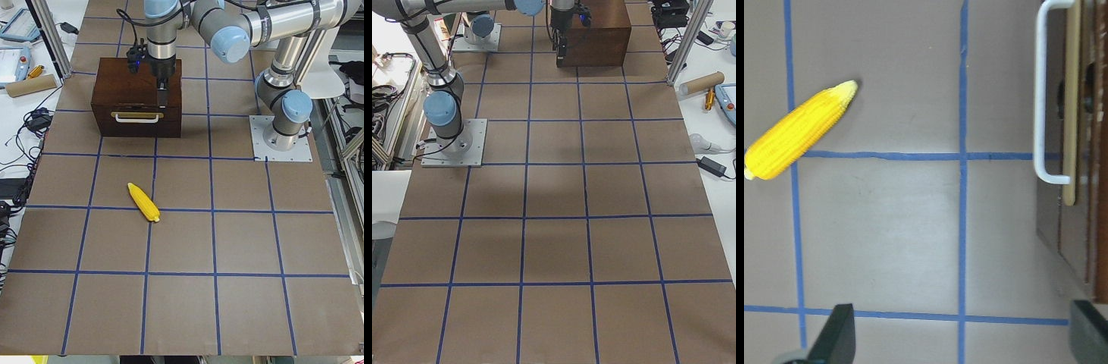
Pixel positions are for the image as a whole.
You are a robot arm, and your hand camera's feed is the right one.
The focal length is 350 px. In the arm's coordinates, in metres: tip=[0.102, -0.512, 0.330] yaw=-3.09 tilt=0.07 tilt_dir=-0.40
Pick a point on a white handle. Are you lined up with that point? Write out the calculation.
White handle: pixel (1040, 91)
Where the gripper would land: (958, 204)
Error right in the image ≈ 0.077 m
Error up in the image ≈ 0.126 m
Image right, in the arm's axes = (cos(yaw), sin(yaw)) = (cos(-3.09), sin(-3.09)) = (-0.999, -0.052)
Image up, in the arm's axes = (-sin(yaw), cos(yaw)) = (0.052, -0.999)
Move = error right × image right + error up × image up = 0.077 × (-0.999, -0.052) + 0.126 × (0.052, -0.999) = (-0.070, -0.130) m
New position = tip + move = (0.102, -0.512) + (-0.070, -0.130) = (0.032, -0.642) m
Distance to move = √((-0.070)² + (-0.130)²) = 0.148 m
Lined up (within 0.02 m)? 0.148 ≥ 0.02, so no
